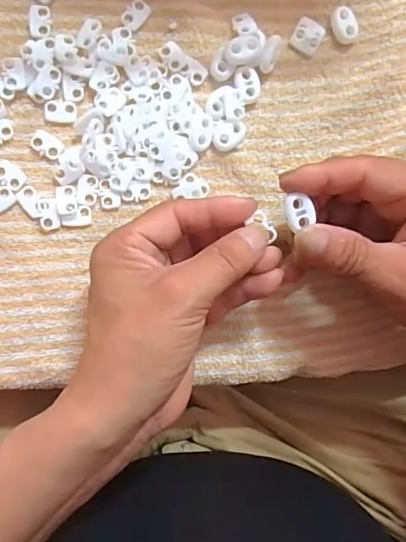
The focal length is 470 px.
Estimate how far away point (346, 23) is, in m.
0.290
